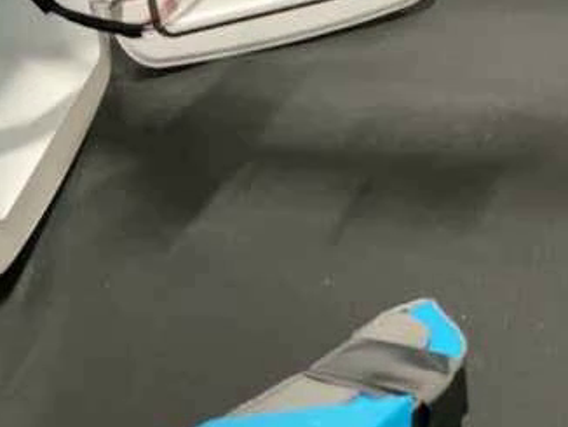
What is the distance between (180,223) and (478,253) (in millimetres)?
159

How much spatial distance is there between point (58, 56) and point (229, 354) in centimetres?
30.2

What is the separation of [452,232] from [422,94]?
15.7 centimetres

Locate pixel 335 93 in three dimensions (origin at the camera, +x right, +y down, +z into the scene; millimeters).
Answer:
(35, -82, 537)

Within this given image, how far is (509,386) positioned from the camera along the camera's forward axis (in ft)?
1.000

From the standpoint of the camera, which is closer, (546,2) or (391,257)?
(391,257)

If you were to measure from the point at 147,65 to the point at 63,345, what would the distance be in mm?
276

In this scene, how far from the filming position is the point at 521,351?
319 millimetres

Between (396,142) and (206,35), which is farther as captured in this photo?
(206,35)

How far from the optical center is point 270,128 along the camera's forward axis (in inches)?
19.90

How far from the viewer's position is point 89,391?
0.327 metres

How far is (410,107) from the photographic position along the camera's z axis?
1.672 ft

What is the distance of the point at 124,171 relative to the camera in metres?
0.475

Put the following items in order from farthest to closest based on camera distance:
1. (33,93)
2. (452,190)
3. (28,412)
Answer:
1. (33,93)
2. (452,190)
3. (28,412)

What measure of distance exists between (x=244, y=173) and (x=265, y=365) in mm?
161

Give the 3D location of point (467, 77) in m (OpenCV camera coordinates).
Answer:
(0.127, -0.093, 0.537)

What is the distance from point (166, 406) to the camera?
0.315 metres

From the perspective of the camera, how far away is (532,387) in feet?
0.993

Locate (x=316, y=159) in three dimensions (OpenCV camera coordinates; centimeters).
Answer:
(1.9, -3.2, 46.7)

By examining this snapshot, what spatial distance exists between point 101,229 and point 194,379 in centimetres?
13.2

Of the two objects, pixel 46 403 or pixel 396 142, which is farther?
pixel 396 142

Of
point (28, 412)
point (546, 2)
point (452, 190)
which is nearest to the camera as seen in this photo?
point (28, 412)

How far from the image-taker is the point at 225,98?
1.796 feet
